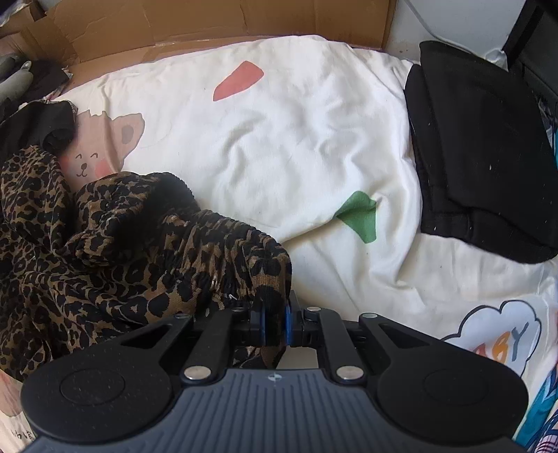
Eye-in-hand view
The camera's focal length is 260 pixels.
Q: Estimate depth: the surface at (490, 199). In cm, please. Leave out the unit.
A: 19.0
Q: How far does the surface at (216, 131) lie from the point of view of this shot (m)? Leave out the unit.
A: 0.278
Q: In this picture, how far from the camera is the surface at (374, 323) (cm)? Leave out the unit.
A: 8.6
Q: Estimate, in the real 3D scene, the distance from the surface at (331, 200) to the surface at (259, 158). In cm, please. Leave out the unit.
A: 8.8
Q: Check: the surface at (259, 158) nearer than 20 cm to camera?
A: No.
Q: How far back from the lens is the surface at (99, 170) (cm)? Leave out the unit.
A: 28.1
